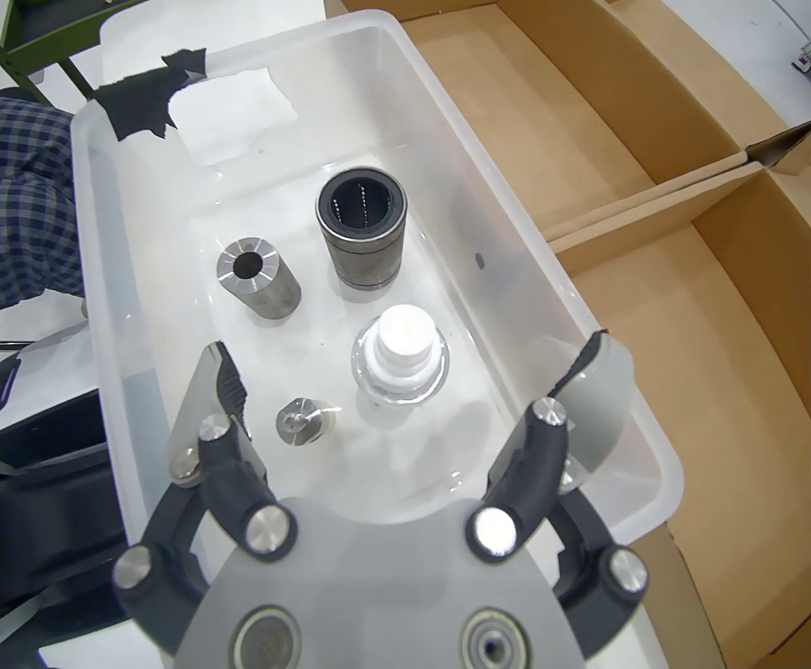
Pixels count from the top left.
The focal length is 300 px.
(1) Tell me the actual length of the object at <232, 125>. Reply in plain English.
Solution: That's around 70 millimeters.
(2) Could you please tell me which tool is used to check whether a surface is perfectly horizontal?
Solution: A spirit level.
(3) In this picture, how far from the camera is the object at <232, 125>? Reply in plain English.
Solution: It's roughly 199 millimeters from the lens.
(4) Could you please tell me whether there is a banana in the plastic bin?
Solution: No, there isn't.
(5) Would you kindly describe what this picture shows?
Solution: A two-fingered gripper is held over a translucent plastic bin containing a few metal cylindrical parts and a clear bottle with a white cap, with open cardboard boxes beside it.
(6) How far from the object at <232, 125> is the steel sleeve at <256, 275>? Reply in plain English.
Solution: Roughly 111 millimeters.
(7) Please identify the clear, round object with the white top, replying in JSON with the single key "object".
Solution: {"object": "bottle with a white cap"}
